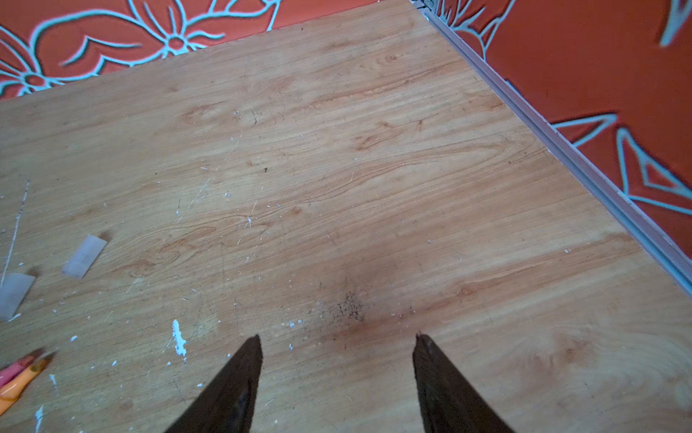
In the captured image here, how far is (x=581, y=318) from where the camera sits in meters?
0.175

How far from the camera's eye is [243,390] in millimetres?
76

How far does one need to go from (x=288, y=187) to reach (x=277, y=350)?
0.461ft

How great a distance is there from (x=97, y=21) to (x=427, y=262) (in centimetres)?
56.6

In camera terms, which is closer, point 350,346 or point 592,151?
point 350,346

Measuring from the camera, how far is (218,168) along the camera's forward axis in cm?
27.4

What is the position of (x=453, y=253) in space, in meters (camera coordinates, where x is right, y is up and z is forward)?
(0.098, -0.035, 0.206)

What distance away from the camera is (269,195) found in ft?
0.821

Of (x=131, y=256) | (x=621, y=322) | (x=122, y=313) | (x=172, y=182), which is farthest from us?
(x=172, y=182)

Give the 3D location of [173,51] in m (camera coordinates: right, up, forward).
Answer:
(-0.289, 0.259, 0.425)

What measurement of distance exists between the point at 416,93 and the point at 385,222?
17.5 cm

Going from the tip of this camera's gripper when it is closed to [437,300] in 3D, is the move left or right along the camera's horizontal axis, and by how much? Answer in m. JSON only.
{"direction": "right", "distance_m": 0.079}

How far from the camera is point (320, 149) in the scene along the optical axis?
274mm

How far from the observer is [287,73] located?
0.348m

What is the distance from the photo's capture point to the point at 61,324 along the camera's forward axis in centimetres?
20.7

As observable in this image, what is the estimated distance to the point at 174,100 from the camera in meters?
0.341

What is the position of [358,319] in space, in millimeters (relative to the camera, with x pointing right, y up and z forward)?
(16, -80, 188)

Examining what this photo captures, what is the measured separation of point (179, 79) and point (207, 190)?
0.716 ft

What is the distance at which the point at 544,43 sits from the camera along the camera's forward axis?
0.997 ft

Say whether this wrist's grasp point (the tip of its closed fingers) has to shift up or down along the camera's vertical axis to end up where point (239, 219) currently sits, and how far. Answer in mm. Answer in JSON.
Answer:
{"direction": "up", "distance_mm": 41}

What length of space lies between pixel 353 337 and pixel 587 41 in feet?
1.236

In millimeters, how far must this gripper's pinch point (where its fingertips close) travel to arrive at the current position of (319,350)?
99

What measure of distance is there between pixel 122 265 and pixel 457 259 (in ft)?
0.999

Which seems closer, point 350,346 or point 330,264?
point 350,346

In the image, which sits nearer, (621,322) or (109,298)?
(621,322)

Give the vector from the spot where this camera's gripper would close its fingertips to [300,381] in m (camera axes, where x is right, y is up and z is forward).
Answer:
(-0.026, -0.064, 0.078)

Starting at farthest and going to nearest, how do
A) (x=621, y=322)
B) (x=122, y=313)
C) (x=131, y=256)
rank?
(x=131, y=256) > (x=122, y=313) > (x=621, y=322)
